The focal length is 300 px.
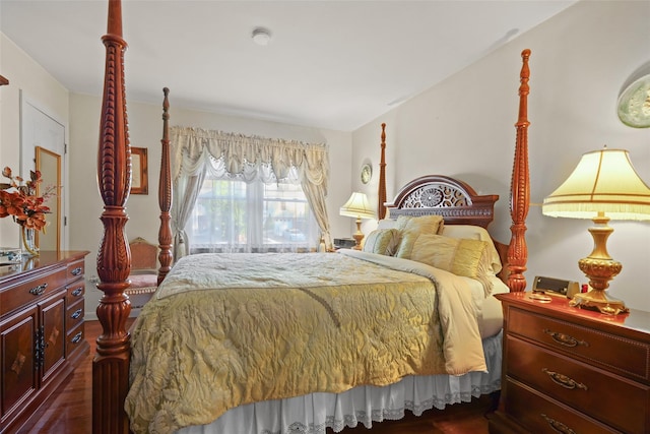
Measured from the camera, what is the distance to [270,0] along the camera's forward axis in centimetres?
197

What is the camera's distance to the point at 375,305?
64.5 inches

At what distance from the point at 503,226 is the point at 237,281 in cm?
205

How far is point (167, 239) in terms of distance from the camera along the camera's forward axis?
2.66 meters

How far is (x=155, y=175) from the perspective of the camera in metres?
3.78

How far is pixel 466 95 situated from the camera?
2.76 metres

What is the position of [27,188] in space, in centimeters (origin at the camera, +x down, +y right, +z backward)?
(-20, -206, -208)

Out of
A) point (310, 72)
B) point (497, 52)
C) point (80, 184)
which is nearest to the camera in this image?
point (497, 52)

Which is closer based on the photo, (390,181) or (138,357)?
(138,357)

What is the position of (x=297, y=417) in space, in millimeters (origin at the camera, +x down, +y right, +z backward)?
(1011, -141, -1513)

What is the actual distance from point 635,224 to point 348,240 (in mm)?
2989

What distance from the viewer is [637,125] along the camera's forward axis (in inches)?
62.8

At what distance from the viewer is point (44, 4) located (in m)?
2.00

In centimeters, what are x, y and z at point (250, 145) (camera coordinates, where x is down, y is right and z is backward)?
(-100, -105, -420)

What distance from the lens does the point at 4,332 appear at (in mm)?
1552

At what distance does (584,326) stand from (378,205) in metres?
2.67

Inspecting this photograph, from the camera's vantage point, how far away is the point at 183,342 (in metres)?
1.30

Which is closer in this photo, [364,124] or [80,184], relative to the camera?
[80,184]

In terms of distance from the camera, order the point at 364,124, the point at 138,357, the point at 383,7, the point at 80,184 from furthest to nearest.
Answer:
the point at 364,124 > the point at 80,184 > the point at 383,7 > the point at 138,357

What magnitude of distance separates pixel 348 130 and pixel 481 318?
3.65 metres

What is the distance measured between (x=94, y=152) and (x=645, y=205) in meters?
4.80

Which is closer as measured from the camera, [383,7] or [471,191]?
[383,7]

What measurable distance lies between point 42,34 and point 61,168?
4.85 feet
